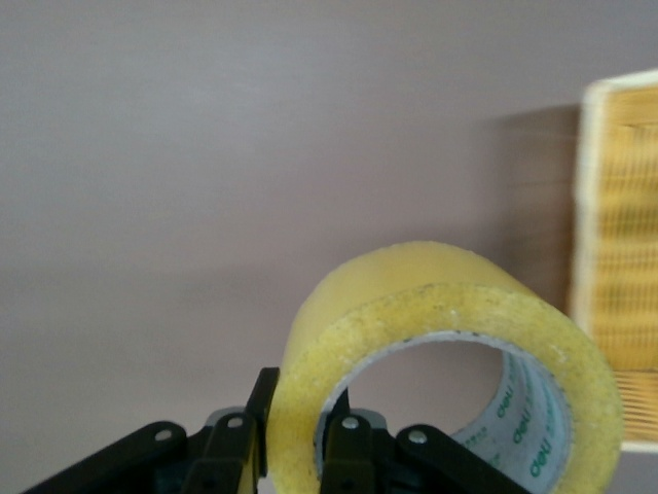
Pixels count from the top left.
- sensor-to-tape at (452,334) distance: 11.2 cm
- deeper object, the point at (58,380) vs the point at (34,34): the point at (58,380)
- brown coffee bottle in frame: no
